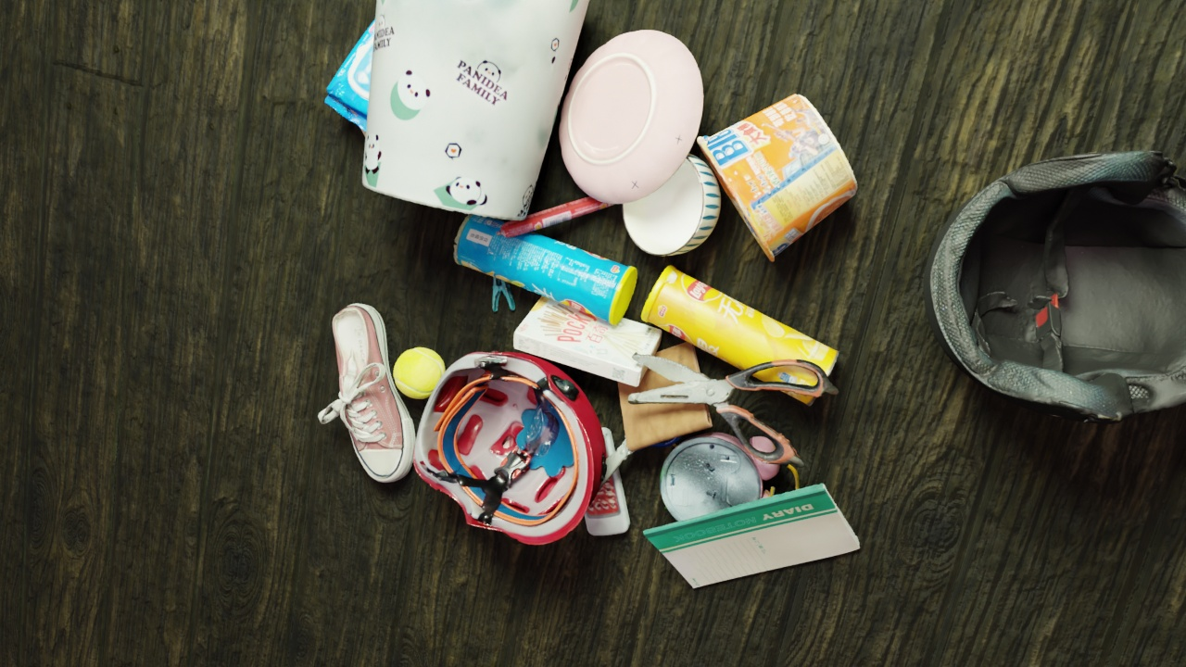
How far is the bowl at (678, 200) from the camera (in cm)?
94.2
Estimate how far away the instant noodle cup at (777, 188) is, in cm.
88.1
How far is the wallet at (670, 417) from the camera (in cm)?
98.8
